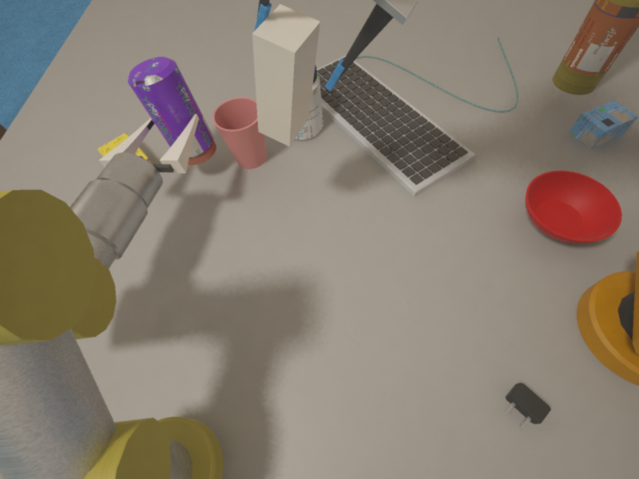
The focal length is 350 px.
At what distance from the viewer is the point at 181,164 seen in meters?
0.448

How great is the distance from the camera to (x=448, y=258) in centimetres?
50.0

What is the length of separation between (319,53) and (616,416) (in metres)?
0.784

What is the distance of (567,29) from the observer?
0.746 m

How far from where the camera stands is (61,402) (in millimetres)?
209

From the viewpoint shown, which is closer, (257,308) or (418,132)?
(257,308)

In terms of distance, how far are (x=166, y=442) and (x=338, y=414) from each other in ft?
0.634

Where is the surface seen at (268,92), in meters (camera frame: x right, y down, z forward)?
(-0.049, -0.142, 0.337)

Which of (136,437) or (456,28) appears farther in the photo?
(456,28)

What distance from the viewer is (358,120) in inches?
24.97

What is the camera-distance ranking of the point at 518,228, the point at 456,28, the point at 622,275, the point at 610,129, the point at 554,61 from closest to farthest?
the point at 622,275
the point at 518,228
the point at 610,129
the point at 554,61
the point at 456,28

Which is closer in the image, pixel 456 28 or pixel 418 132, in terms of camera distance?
pixel 418 132

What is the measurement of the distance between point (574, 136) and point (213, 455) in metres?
0.714

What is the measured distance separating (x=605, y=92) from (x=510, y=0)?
13.60 inches

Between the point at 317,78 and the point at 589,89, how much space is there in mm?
497

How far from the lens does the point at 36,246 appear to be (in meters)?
0.185

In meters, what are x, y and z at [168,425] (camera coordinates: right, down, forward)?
(-0.165, 0.204, 0.385)

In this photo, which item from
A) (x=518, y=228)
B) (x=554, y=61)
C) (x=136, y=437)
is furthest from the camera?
(x=554, y=61)

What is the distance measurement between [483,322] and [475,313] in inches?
0.55

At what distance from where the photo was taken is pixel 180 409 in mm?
424

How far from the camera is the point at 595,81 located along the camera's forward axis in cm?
62.3

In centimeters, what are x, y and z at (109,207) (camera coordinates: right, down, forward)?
(-23.2, -3.6, 38.8)

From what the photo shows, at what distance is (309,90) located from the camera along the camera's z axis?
36.7 cm
